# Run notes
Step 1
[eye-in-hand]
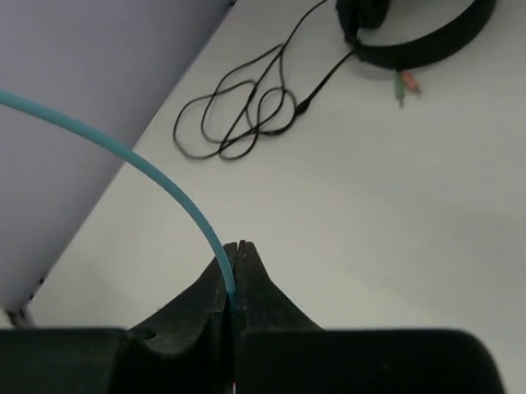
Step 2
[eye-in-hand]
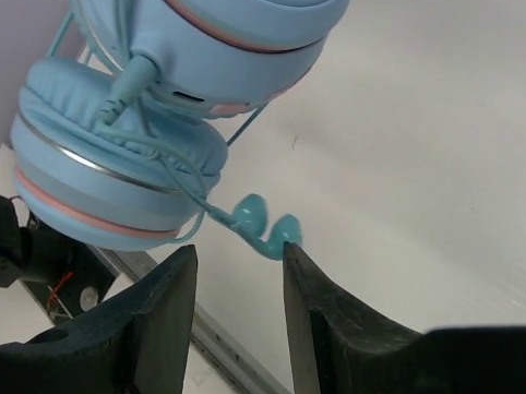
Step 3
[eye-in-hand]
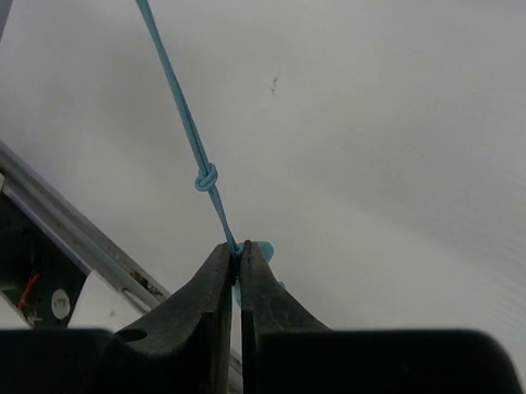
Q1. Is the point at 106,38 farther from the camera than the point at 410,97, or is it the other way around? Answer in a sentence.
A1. That would be the point at 106,38.

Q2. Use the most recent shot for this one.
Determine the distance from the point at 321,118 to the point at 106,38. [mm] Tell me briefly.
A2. approx 257 mm

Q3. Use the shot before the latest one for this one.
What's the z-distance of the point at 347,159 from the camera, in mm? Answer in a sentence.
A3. The point at 347,159 sits about 380 mm away.

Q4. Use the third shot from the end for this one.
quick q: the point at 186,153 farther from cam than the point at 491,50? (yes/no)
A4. yes

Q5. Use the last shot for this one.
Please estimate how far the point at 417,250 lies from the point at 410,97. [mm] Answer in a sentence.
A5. That's roughly 88 mm.

